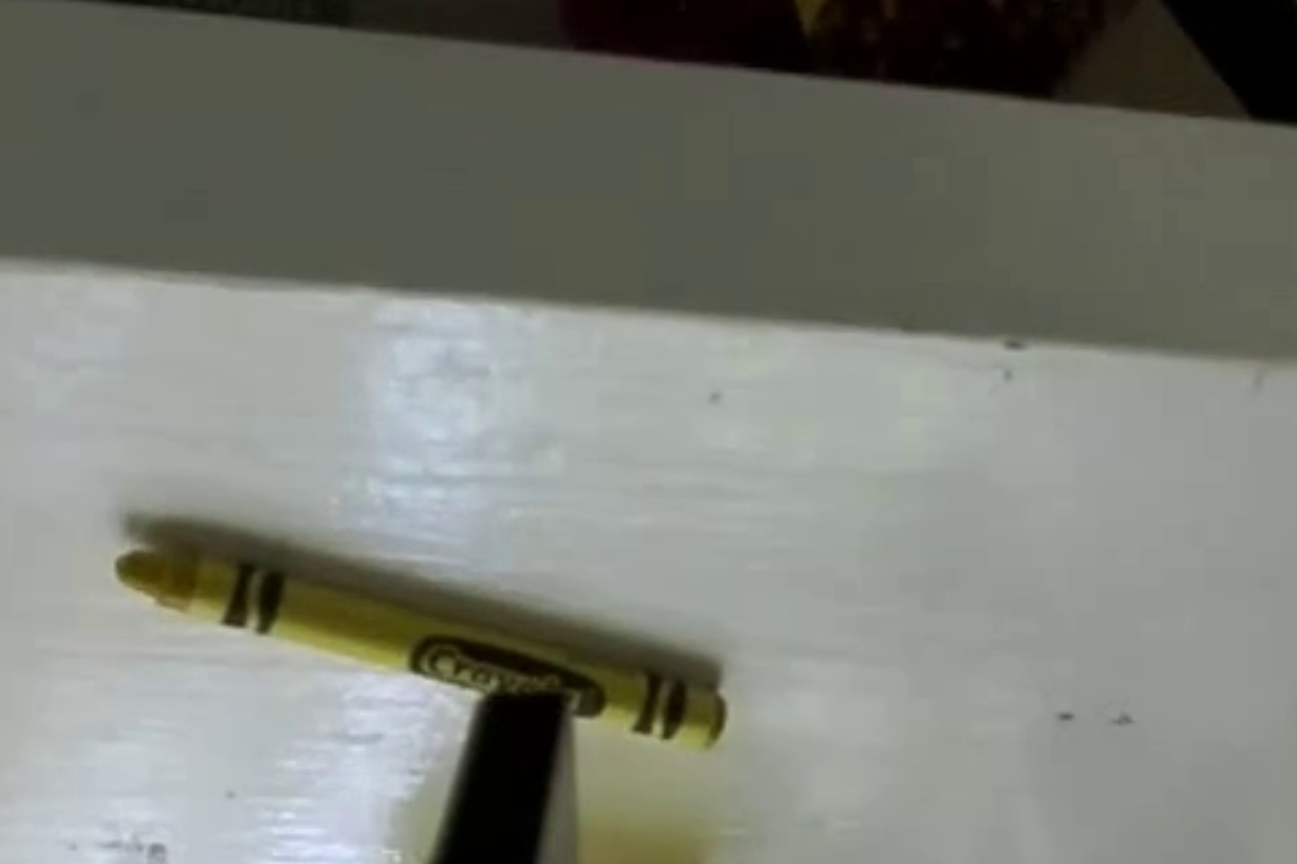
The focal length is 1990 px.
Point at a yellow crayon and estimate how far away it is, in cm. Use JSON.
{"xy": [204, 586], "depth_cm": 26.1}
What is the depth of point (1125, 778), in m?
0.315
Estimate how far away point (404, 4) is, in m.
0.618
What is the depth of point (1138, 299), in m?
0.261
